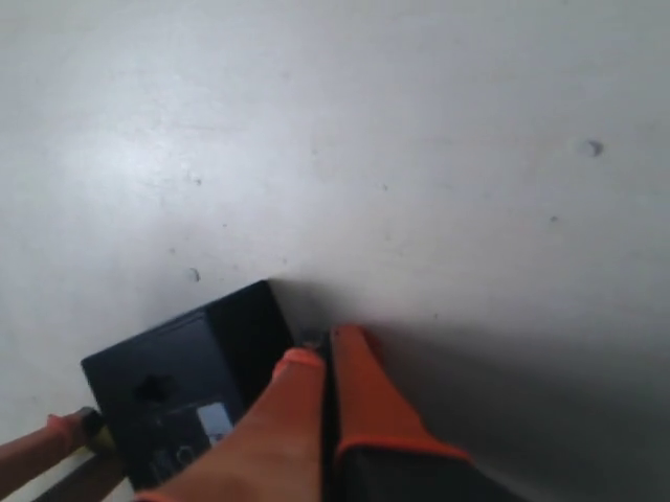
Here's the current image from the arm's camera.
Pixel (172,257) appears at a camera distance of 0.147 meters.
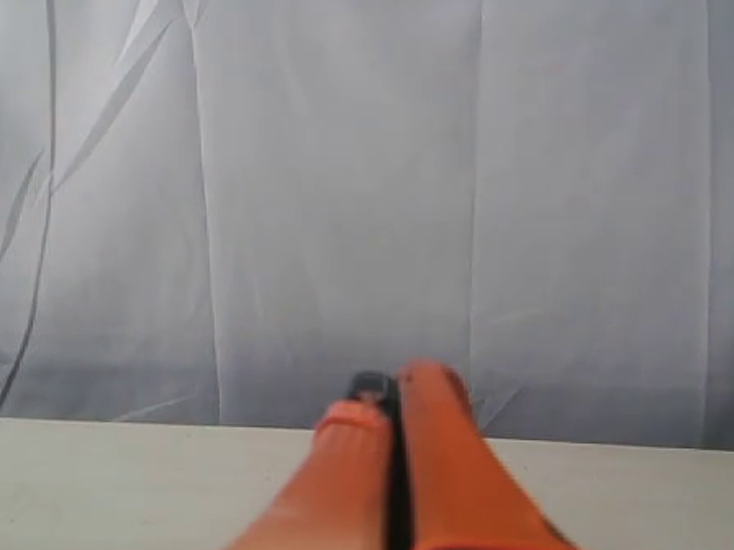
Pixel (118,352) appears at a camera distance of 0.802 meters.
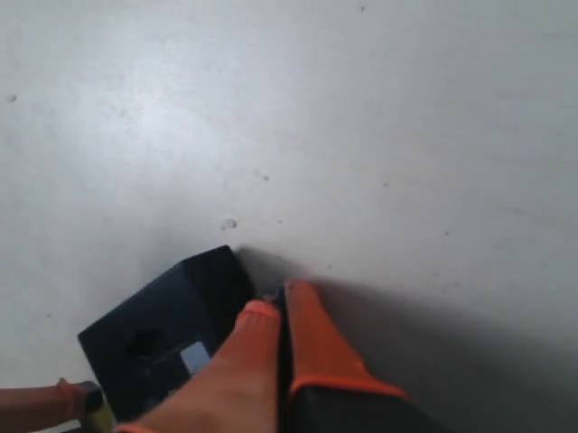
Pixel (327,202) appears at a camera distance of 0.125 meters.
